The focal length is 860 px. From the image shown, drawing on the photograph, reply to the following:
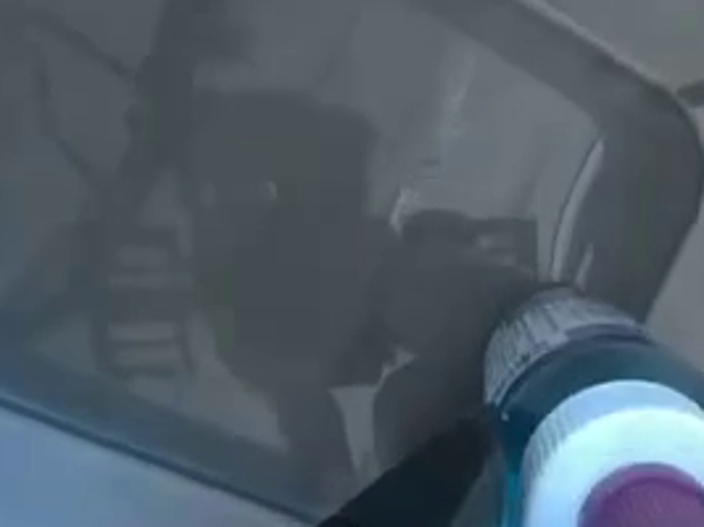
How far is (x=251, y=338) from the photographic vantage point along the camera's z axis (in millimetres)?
183

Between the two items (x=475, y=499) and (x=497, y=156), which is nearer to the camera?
(x=475, y=499)

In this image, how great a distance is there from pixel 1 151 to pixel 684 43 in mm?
140

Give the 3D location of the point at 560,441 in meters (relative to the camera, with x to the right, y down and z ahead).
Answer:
(0.025, 0.021, 0.098)

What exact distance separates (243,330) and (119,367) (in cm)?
2.5

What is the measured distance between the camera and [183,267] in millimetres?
181

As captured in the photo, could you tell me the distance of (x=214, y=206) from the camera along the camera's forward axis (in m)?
0.180

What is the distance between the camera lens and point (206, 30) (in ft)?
0.579

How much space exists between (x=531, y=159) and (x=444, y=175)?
19 millimetres

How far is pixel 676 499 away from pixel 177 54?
0.422ft

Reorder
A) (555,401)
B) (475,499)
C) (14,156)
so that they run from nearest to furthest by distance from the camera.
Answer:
1. (475,499)
2. (555,401)
3. (14,156)

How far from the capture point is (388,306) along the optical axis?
18.4 cm

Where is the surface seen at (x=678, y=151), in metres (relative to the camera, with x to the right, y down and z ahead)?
(0.073, -0.026, 0.185)

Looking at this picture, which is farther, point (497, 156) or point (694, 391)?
point (497, 156)

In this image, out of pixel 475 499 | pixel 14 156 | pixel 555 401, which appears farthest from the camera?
pixel 14 156

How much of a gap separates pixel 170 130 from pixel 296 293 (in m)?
0.040

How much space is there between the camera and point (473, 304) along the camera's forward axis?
18.5 cm

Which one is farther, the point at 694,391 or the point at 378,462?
the point at 378,462

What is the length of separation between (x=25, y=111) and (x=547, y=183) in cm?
10.2

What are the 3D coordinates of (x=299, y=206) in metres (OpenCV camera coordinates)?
(-0.010, -0.011, 0.181)

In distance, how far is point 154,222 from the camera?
0.589 feet

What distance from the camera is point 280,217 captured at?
0.594 ft

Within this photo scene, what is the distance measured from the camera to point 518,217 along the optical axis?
0.184 meters
